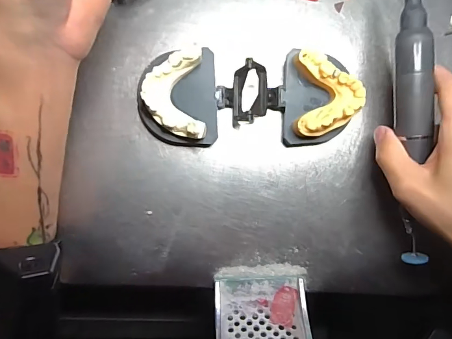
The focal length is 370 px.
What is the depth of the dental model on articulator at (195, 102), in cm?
28.5
